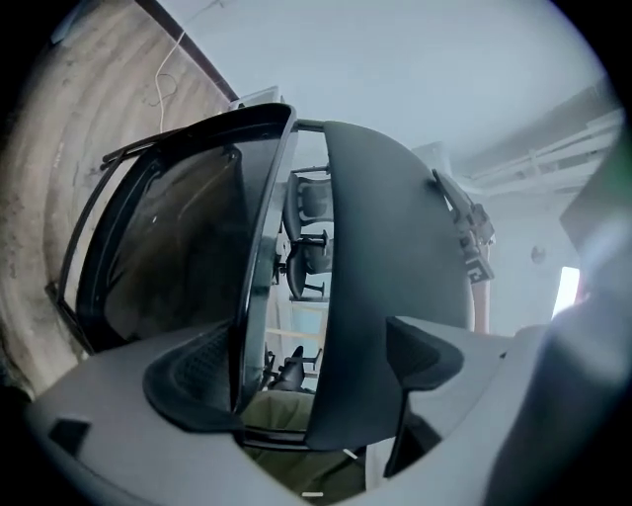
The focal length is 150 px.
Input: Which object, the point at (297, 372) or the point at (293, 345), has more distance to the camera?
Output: The point at (293, 345) is farther.
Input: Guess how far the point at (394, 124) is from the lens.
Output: 1.06 m.
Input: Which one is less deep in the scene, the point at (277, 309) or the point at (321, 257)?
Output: The point at (321, 257) sits closer.
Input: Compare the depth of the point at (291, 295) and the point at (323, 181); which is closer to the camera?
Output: The point at (323, 181), I think.
